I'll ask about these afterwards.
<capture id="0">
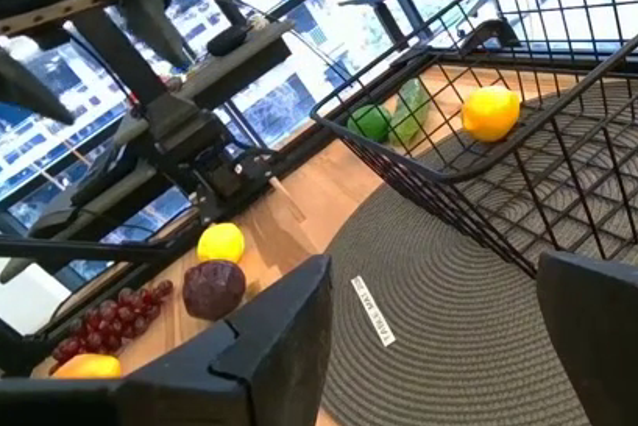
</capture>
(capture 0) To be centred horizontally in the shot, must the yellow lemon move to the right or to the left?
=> Left.
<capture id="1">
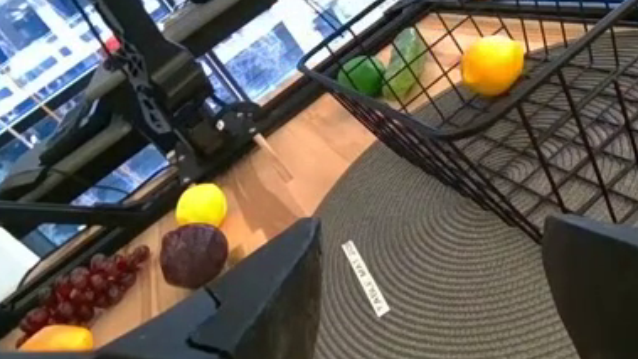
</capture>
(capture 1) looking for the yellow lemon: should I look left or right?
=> Right.
